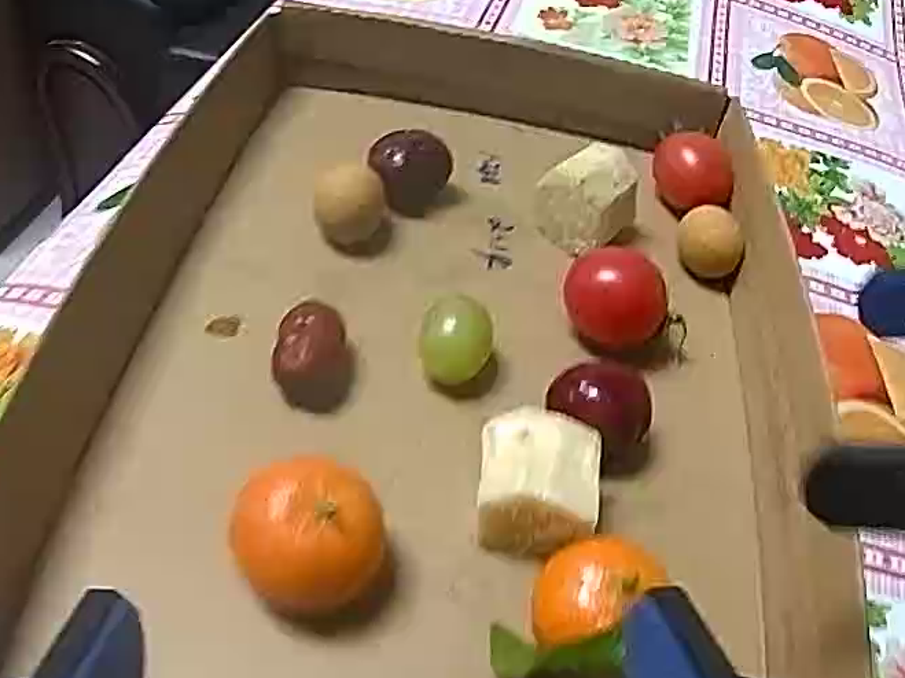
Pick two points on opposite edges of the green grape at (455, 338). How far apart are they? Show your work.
Actual size ≈ 2.6 cm
Edge pixels: (455, 297), (455, 386)
Size in the image = 386 - 297 = 89 px
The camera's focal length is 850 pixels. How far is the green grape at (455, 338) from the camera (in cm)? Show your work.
Depth = focal length × actual size / size in the image = 850 × 2.6 / 89 = 24.8 cm
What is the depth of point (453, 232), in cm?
29.7
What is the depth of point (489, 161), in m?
0.330
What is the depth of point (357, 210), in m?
0.275
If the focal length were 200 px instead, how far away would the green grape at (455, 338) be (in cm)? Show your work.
Depth = focal length × actual size / size in the image = 200 × 2.6 / 89 = 5.8 cm
